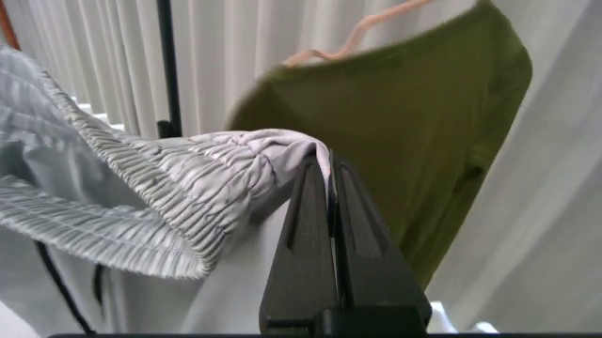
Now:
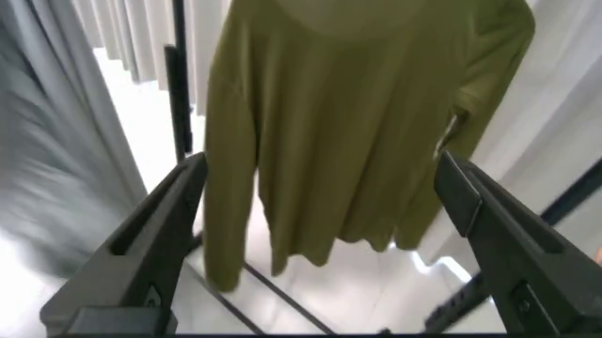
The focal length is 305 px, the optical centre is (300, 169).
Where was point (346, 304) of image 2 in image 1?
out of view
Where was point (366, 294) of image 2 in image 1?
out of view
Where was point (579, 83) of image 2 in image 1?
out of view
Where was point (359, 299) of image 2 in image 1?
out of view
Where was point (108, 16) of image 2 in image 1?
[114, 84]
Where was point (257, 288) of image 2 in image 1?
out of view
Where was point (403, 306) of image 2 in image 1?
out of view
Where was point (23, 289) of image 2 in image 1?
out of view
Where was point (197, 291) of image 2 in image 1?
out of view
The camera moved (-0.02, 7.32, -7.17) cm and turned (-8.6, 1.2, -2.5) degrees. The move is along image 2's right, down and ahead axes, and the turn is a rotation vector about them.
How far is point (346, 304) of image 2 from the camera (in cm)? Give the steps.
Same point in image 1: out of view, so can't triangulate
Depth by eye ≈ 104.9 cm
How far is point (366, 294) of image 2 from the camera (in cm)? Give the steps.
Same point in image 1: out of view, so can't triangulate
Depth by eye ≈ 109.4 cm
